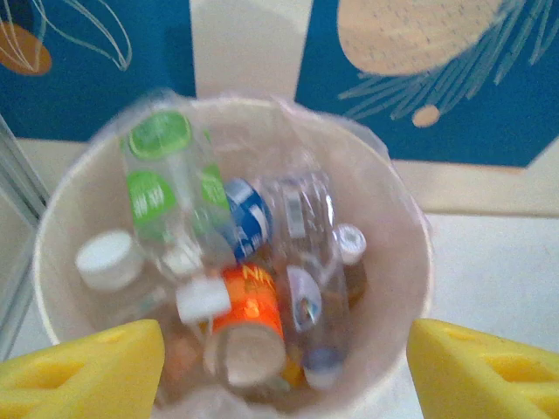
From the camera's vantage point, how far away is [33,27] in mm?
353

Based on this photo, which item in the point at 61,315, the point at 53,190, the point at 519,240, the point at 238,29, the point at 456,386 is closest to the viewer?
the point at 456,386

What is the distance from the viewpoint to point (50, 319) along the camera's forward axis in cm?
18.0

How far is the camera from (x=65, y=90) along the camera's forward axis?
0.413m

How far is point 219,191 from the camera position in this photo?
0.241 m

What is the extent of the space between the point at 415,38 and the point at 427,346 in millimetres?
395

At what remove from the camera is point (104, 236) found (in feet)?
0.784

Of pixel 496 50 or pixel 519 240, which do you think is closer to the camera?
pixel 496 50

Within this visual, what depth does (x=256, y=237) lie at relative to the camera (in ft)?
0.912

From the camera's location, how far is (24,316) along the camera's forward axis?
46.3 cm

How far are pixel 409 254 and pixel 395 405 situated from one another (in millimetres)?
289

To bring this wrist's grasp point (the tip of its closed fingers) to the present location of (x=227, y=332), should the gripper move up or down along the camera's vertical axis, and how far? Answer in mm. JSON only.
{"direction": "down", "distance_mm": 48}

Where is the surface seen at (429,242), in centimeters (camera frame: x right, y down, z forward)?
(10.9, 2.4, 25.1)

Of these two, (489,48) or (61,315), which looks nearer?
(61,315)

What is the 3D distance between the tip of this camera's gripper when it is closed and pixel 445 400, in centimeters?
4.0

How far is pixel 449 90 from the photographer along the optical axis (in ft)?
1.451

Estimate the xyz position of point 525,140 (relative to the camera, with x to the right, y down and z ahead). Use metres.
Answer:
(0.375, -0.105, 0.520)

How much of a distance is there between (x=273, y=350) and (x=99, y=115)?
38.1 centimetres

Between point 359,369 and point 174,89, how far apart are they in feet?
1.205

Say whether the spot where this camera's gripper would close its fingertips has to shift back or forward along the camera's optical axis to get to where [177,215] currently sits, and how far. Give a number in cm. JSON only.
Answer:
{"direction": "forward", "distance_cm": 12.3}

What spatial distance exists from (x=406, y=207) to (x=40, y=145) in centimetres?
49.3

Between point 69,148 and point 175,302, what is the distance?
375mm

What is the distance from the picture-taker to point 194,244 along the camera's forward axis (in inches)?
8.78

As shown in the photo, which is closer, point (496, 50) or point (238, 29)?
point (238, 29)

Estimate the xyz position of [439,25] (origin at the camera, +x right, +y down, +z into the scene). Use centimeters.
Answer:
(17.6, -20.2, 37.4)

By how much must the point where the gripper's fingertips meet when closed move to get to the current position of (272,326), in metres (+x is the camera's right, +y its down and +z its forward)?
(-0.007, 0.047, 0.145)

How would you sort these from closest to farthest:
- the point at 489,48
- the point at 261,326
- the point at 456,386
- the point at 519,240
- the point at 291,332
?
the point at 456,386 < the point at 261,326 < the point at 291,332 < the point at 489,48 < the point at 519,240
